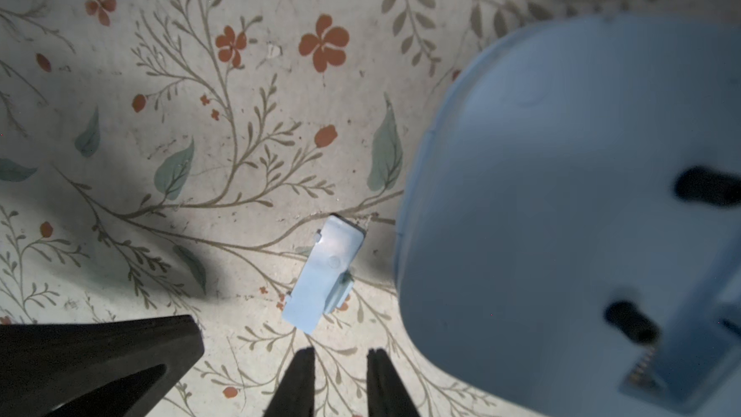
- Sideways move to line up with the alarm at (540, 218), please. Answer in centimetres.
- 4.5 centimetres to the right
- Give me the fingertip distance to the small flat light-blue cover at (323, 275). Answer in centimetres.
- 4.0 centimetres
